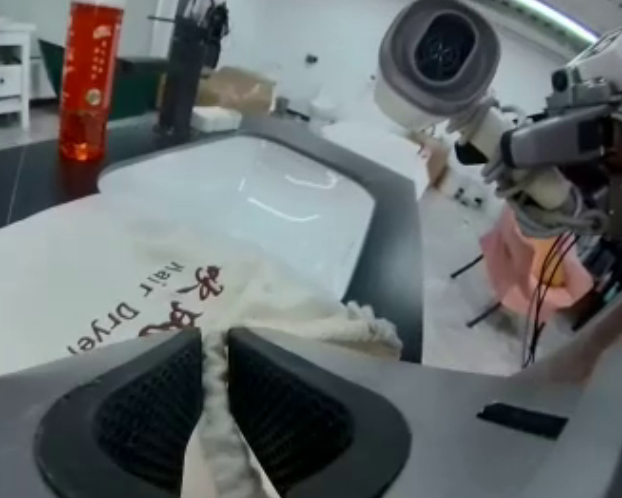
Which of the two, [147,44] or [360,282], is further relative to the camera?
[147,44]

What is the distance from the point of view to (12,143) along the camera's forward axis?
44.21 inches

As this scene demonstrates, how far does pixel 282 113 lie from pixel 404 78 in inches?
188.35

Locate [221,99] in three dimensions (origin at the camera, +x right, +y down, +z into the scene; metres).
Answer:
(-0.759, -1.368, 2.319)

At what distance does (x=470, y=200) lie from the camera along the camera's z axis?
14.510 ft

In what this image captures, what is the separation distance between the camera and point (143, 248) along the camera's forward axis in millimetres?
206

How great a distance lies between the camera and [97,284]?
16.5 centimetres

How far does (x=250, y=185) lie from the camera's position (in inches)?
16.08

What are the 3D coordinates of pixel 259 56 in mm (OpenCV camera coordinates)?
(-729, -3433, 4410)

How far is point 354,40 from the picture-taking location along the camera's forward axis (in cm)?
397.2

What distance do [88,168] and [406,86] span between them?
0.323 m

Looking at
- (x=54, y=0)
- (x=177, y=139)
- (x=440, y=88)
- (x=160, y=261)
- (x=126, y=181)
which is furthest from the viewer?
(x=54, y=0)

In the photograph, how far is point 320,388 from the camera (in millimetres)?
78

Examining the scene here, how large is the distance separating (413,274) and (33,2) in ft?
10.261

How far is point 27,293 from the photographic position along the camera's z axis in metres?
0.129

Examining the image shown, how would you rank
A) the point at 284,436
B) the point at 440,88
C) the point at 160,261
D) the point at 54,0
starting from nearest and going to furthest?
1. the point at 284,436
2. the point at 440,88
3. the point at 160,261
4. the point at 54,0

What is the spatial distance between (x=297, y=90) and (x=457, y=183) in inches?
116.91

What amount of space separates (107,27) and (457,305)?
242.1cm

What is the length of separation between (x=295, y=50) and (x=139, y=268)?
523.8 centimetres

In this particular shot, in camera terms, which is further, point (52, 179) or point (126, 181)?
point (126, 181)

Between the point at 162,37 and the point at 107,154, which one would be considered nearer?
the point at 107,154

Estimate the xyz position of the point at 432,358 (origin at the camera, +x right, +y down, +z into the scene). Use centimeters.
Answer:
(68.7, 60.6, 165.3)

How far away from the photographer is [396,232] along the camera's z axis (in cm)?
45.4
